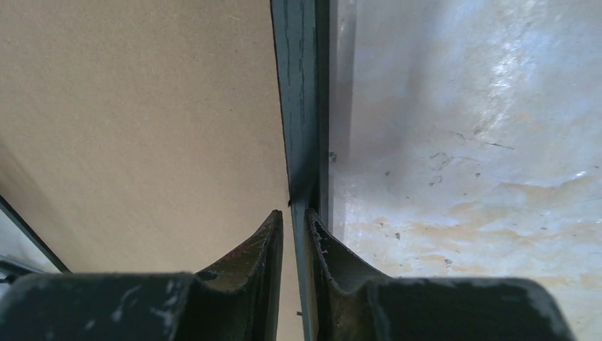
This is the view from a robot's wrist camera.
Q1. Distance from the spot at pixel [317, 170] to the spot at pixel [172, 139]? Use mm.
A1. about 85 millimeters

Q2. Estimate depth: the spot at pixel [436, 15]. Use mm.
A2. about 94 millimeters

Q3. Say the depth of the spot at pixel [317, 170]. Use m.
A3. about 0.14 meters

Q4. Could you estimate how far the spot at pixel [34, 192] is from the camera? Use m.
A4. about 0.28 meters

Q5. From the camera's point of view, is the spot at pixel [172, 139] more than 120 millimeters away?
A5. yes

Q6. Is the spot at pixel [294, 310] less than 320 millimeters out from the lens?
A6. yes

